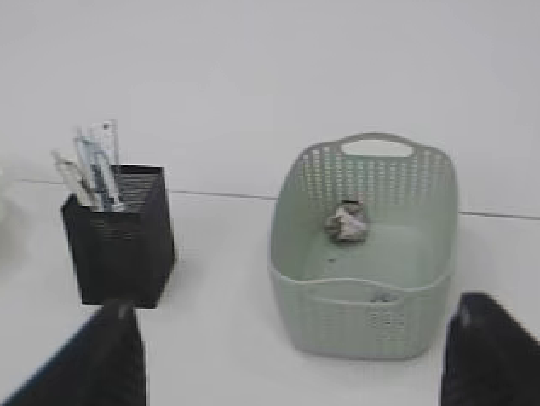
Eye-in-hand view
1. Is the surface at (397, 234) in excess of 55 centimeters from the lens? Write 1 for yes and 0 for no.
1
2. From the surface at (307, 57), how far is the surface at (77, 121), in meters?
Approximately 0.324 meters.
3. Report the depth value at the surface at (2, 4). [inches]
It's about 54.6 inches away.
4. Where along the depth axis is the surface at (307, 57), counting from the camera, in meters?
The camera is 1.151 meters from the surface at (307, 57).
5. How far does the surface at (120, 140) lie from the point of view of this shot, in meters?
Looks like 1.020 meters.
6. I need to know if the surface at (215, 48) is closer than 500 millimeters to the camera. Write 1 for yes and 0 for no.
0
